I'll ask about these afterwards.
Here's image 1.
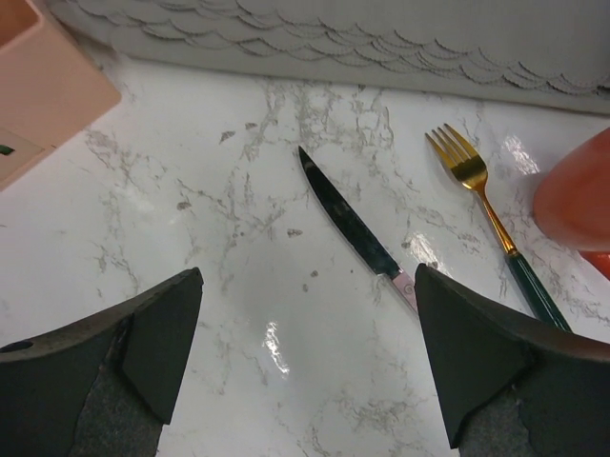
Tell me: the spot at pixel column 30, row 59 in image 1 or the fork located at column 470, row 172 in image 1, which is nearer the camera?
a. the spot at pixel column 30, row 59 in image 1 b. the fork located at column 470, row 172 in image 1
a
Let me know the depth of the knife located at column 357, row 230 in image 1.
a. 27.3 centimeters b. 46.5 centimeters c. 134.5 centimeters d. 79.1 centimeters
a
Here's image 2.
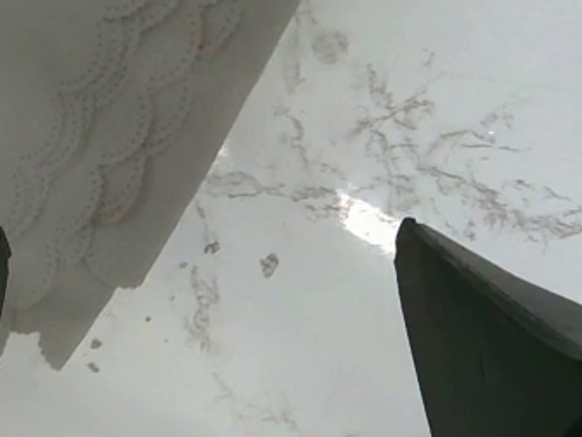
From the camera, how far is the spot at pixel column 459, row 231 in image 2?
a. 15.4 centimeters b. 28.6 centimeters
b
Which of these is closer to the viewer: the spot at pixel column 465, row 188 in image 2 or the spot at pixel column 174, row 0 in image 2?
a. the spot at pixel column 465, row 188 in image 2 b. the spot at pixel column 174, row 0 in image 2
b
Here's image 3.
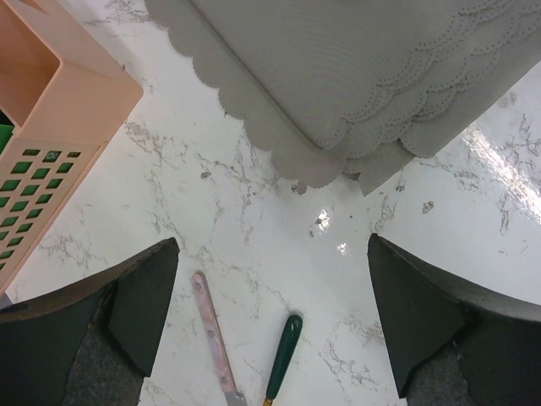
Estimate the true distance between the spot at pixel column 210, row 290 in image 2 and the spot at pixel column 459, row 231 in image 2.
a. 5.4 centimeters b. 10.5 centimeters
b
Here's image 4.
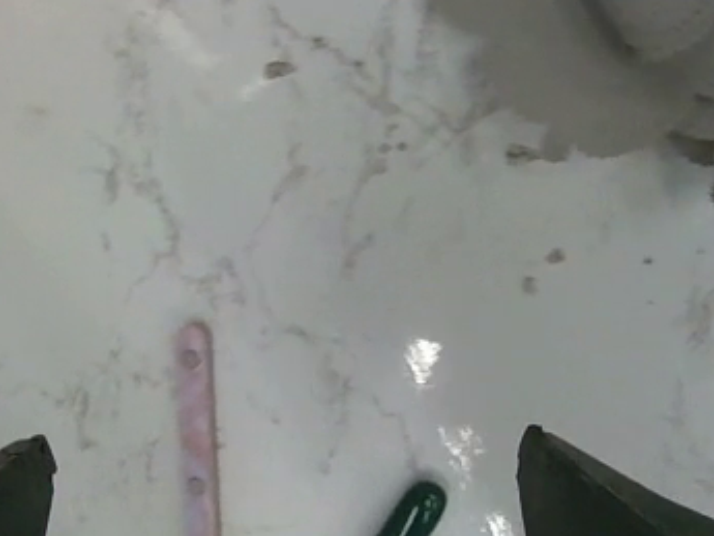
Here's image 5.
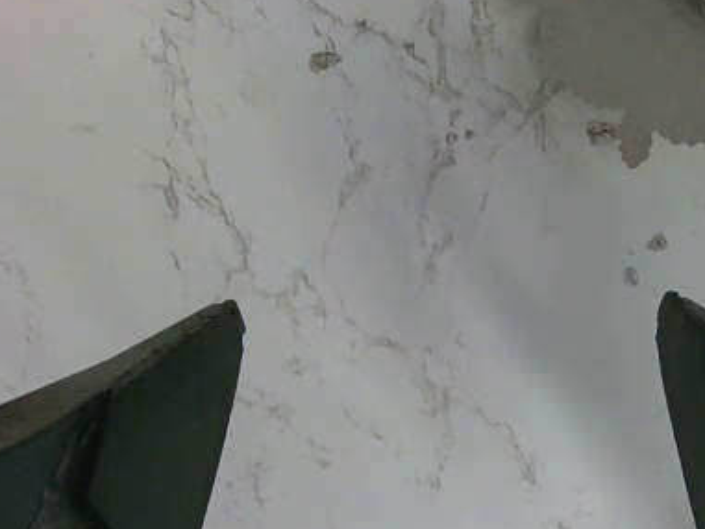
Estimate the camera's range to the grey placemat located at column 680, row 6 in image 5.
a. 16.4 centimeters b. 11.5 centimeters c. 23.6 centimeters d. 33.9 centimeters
a
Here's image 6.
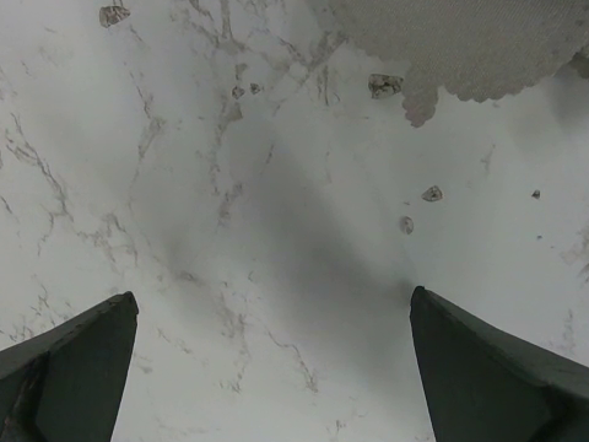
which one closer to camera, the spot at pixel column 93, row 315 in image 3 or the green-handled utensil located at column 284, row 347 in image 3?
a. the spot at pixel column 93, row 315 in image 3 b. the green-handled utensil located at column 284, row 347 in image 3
a
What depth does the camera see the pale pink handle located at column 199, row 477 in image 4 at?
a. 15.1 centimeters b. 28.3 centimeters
b
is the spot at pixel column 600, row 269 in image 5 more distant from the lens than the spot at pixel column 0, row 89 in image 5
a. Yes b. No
b
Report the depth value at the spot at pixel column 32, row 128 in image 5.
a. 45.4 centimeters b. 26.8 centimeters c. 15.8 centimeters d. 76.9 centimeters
b
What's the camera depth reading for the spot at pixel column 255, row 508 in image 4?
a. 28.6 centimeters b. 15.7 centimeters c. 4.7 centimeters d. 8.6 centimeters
a
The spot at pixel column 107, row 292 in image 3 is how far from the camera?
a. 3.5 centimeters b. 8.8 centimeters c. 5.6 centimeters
b
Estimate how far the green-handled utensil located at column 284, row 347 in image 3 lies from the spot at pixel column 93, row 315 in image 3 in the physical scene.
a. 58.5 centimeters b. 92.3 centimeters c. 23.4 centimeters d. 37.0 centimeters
c
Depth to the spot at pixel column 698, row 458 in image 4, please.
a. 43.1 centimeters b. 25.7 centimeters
b
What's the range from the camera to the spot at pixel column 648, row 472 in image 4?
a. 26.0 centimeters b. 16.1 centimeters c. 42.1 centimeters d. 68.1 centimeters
a
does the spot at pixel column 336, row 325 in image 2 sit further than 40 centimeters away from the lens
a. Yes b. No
b
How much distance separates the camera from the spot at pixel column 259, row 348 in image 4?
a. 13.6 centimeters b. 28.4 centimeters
b
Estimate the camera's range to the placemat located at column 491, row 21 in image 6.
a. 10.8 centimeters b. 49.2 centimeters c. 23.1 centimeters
a
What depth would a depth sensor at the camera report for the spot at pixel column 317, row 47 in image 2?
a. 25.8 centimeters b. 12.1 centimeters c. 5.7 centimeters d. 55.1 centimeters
a
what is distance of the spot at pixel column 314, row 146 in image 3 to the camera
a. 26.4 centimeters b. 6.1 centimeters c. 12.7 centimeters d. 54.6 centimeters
a
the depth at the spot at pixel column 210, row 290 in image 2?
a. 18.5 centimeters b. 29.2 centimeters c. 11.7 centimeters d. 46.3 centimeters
b
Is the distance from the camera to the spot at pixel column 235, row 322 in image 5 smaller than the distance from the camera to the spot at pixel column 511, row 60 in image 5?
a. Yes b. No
a
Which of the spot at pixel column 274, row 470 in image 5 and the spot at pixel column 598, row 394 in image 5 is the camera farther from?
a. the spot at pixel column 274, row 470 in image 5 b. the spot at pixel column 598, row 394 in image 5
a
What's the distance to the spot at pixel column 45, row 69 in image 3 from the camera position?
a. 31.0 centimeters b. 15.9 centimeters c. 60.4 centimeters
a
